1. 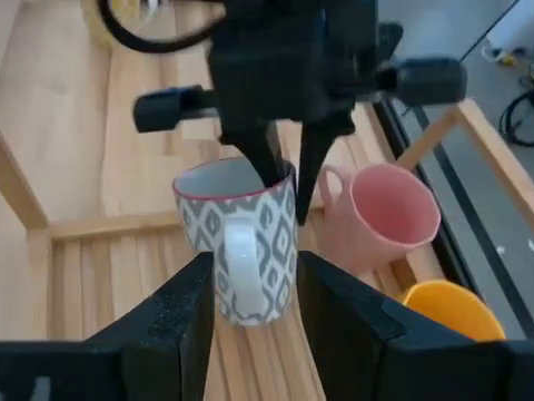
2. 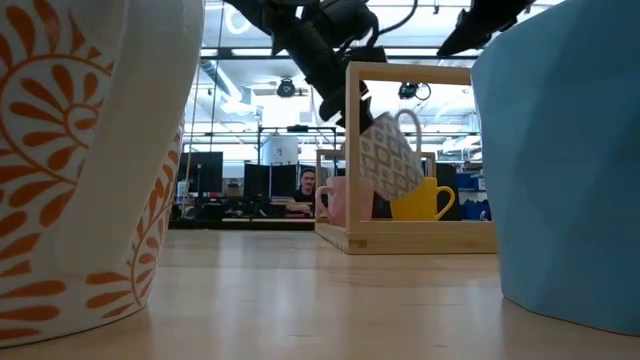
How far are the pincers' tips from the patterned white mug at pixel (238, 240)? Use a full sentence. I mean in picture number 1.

The distance from the fingertips to the patterned white mug at pixel (238, 240) is 3.8 inches.

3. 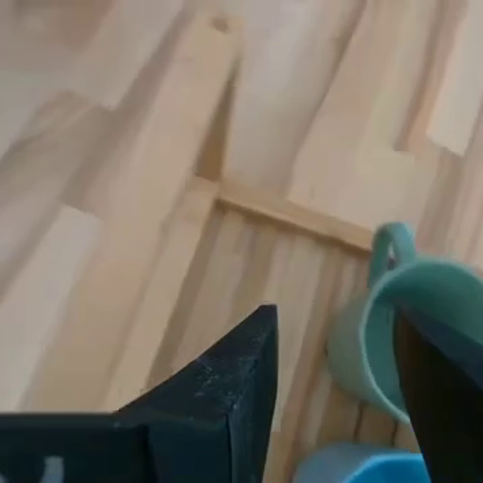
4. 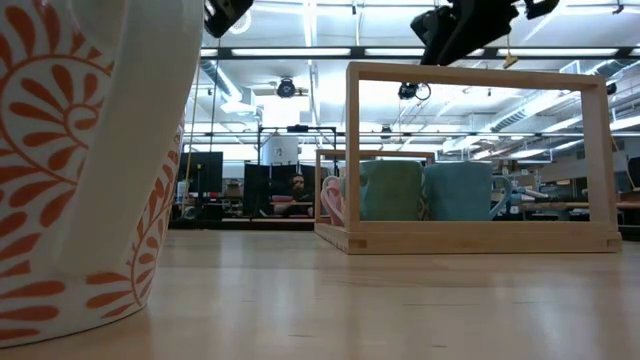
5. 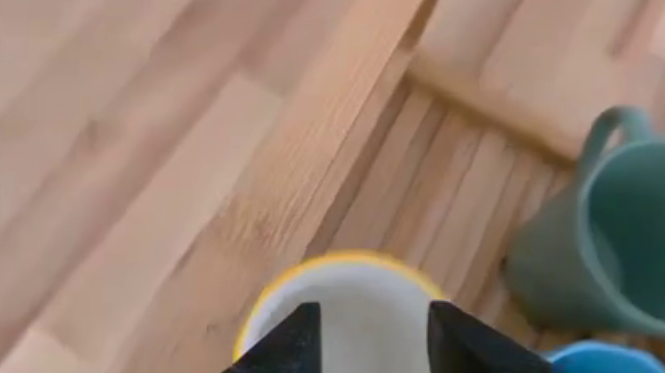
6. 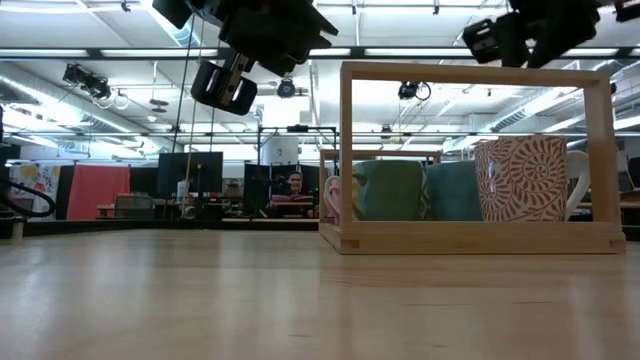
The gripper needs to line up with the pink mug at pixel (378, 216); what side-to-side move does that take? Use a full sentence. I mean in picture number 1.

Taken left-right from the claw, the pink mug at pixel (378, 216) is located 6.0 inches to the right.

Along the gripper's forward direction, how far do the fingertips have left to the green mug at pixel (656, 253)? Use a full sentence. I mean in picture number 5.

Depth-wise, along the approach, the green mug at pixel (656, 253) lies in front of the fingers by 6.6 inches.

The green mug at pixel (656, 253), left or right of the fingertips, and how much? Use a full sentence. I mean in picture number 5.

Compared with the fingertips, the green mug at pixel (656, 253) sits off to the side by 6.7 inches to the right.

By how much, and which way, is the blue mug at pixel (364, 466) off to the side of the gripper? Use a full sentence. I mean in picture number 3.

The horizontal offset in the image from the tool tip to the blue mug at pixel (364, 466) is 1.0 inches to the right.

